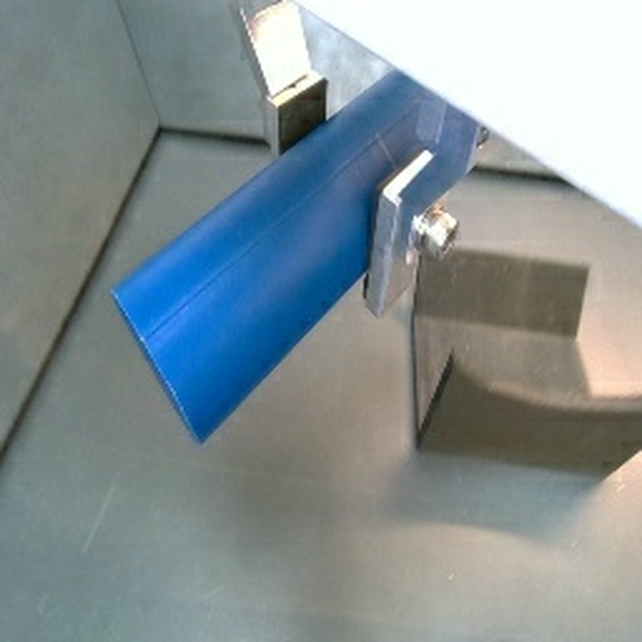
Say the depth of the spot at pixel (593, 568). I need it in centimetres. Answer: 21.8
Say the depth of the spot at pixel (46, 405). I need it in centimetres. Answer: 25.3
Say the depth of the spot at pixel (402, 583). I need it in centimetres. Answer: 21.1
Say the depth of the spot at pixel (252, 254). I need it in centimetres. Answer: 11.1
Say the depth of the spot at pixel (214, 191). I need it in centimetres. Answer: 35.8
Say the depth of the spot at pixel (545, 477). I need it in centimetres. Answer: 24.1
